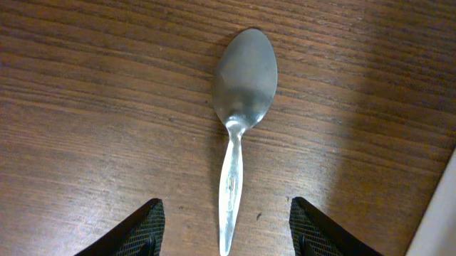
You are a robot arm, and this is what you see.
The fingertips would draw even with the metal spoon after a forward move of 0.03 m.
As shown by the wrist cam, the gripper reaches the metal spoon in aim by moving up.
Counting only the direction the gripper points, the shiny metal handle is ahead of the jaw tips by 0.02 m.
